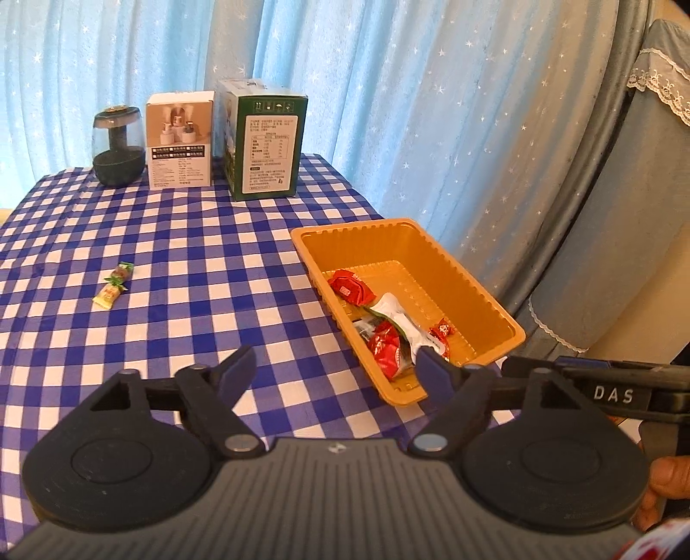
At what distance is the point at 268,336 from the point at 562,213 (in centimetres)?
118.7

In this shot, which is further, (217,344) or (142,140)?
(142,140)

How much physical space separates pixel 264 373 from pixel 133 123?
57.9cm

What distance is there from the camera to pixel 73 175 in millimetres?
572

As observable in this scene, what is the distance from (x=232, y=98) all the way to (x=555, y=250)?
4.095 ft

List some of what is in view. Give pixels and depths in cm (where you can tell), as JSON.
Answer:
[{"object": "small red candy", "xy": [442, 330], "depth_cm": 39.6}, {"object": "white pouch", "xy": [406, 323], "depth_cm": 37.4}, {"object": "curtain", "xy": [388, 108], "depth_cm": 82.7}, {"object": "white box", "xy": [179, 140], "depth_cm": 53.3}, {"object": "dark glass jar", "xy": [117, 147]}, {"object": "orange tray", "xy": [479, 293], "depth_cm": 40.1}]

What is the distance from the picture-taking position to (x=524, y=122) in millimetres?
904

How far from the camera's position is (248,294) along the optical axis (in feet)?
1.362

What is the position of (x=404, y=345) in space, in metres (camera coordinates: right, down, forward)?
(0.079, 0.084, 0.360)

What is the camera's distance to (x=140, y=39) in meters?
0.565

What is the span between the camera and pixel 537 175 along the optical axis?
983mm

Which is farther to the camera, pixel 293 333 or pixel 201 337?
pixel 293 333

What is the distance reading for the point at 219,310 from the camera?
0.382 m

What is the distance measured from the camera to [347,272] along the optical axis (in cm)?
44.9

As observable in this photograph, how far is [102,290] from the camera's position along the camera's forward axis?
34.5 centimetres

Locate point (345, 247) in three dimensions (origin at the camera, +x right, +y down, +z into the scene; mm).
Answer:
(13, -36, 471)

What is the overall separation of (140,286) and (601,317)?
1.383 metres

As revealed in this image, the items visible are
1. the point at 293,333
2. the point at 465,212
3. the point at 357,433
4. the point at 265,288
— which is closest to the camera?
the point at 357,433
